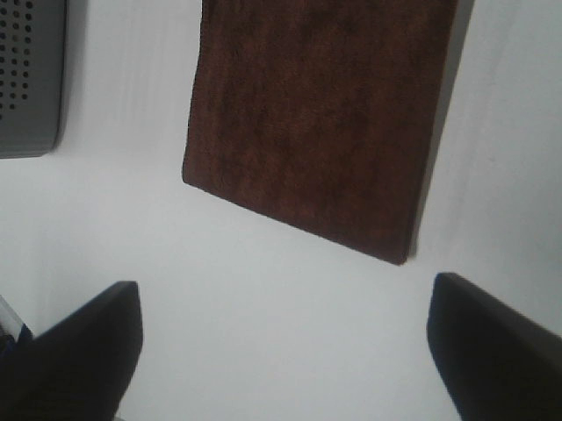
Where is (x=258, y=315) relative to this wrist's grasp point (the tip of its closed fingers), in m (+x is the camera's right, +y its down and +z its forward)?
(-0.014, 0.045, 0.157)

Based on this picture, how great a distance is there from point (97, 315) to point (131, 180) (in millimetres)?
274

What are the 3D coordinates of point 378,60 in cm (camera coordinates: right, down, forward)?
(4.5, -6.3, 20.6)

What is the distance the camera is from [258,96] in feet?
0.841

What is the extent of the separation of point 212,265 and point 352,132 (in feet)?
0.463

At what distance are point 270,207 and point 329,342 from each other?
0.274 ft

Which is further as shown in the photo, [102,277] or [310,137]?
[102,277]

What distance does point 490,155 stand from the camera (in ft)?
0.621

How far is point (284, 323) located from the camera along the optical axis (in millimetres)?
266

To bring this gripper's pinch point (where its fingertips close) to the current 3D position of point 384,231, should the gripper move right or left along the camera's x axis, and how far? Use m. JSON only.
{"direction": "right", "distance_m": 0.049}

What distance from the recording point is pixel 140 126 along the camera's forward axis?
341 mm

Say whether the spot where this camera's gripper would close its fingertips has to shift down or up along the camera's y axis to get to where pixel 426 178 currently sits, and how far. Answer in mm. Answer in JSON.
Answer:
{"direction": "up", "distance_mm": 39}

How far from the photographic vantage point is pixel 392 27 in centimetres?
20.0

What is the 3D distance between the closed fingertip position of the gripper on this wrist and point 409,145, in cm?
11.3

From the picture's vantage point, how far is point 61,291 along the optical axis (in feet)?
1.455

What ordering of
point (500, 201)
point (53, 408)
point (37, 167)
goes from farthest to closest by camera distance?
point (37, 167) → point (500, 201) → point (53, 408)

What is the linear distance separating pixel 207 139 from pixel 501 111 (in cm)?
17.5

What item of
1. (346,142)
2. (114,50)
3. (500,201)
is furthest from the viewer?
(114,50)

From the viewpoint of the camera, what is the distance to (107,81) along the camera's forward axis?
1.191 feet

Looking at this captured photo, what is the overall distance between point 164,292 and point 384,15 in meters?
0.246

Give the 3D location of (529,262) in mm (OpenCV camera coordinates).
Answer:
(103, 28, 184)

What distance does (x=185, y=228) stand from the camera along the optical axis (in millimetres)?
314

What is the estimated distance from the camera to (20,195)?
481 millimetres

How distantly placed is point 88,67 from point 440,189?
1.028 feet

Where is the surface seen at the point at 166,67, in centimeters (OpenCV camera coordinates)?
(-8.2, -9.2, 31.6)

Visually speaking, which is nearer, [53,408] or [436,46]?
[53,408]

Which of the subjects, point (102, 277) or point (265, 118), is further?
point (102, 277)
